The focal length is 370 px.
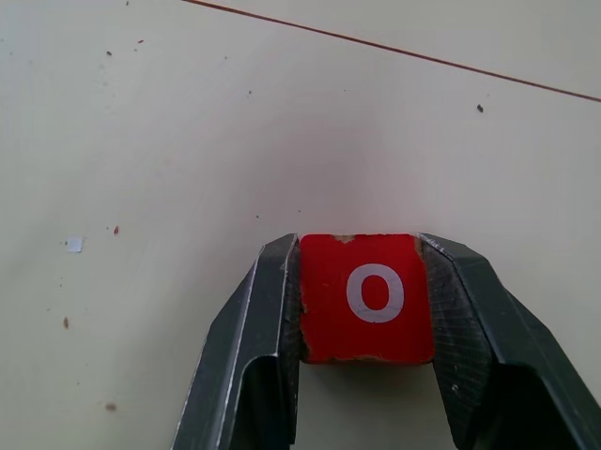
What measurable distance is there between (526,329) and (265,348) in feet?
0.147

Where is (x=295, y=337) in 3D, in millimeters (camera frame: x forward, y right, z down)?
(78, 0, 24)

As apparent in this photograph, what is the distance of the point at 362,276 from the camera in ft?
0.305

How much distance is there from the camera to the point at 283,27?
14.6 cm

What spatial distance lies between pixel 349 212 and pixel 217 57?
0.079 metres

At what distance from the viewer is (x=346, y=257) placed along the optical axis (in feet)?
0.313

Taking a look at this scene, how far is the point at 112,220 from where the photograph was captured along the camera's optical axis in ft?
0.366

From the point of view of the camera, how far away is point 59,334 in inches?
3.86

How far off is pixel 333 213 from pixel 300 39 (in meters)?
0.075

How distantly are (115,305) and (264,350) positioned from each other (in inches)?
2.36

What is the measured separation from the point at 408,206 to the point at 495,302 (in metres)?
0.053

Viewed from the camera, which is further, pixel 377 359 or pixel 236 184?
pixel 236 184

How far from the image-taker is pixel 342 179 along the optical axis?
119mm

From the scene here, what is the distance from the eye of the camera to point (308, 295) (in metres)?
0.091

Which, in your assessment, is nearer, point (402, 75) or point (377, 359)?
point (377, 359)

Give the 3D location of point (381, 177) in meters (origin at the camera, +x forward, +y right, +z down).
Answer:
(0.120, 0.028, -0.015)

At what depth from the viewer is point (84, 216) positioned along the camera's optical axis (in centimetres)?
11.2

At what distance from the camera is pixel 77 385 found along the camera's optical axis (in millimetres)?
93

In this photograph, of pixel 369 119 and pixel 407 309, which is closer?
pixel 407 309

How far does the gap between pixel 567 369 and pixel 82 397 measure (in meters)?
0.105

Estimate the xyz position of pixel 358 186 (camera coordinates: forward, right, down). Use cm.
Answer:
(11.8, 2.0, -1.2)
